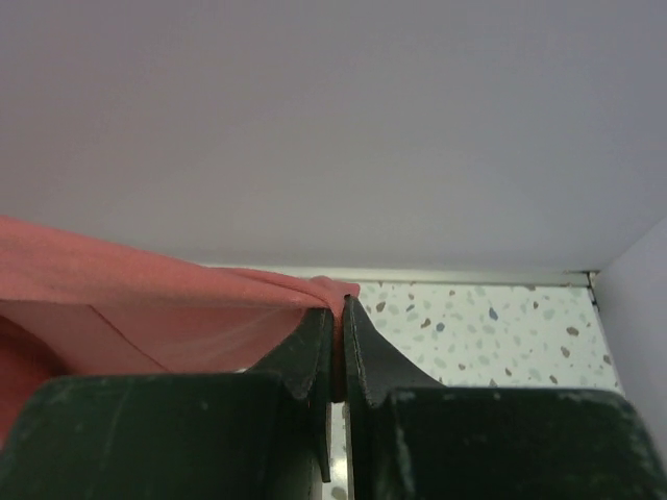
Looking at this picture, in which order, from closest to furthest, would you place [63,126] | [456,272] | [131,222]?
[63,126] → [131,222] → [456,272]

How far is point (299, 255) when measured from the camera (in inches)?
25.99

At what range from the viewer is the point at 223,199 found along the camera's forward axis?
1.778 feet

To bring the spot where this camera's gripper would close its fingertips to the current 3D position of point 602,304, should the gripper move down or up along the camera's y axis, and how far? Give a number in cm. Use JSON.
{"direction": "down", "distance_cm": 6.2}

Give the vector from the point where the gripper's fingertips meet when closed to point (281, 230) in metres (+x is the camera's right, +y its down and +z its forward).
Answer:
(-0.087, -0.056, 0.453)

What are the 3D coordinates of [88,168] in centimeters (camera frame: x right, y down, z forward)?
(-31.0, -10.8, 49.5)

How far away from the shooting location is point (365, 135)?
0.447 metres

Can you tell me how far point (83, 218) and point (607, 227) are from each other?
0.753m

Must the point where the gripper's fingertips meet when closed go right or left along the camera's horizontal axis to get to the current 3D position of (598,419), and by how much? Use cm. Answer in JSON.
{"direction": "right", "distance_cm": 2.2}

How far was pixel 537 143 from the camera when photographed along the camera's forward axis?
1.481ft

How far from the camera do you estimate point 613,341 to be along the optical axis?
2.065ft

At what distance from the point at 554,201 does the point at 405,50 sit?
1.001 ft

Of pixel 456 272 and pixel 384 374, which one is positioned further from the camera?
pixel 456 272

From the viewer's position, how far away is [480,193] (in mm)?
525

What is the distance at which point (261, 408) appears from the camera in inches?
1.41

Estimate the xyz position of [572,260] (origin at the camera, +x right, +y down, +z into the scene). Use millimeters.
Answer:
(378, 7, 666)

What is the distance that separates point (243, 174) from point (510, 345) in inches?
17.98

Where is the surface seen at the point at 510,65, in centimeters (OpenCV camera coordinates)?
(15.4, -17.5, 37.2)

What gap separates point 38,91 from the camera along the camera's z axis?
1.326 ft

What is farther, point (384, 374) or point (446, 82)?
point (446, 82)

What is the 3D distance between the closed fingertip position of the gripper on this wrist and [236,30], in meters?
0.305

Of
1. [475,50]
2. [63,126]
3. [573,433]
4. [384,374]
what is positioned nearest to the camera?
[573,433]

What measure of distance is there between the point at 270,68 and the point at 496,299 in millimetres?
485

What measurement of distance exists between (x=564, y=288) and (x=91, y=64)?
709mm

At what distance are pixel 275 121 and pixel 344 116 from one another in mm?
73

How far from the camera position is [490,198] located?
0.533 meters

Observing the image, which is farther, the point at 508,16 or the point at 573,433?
the point at 508,16
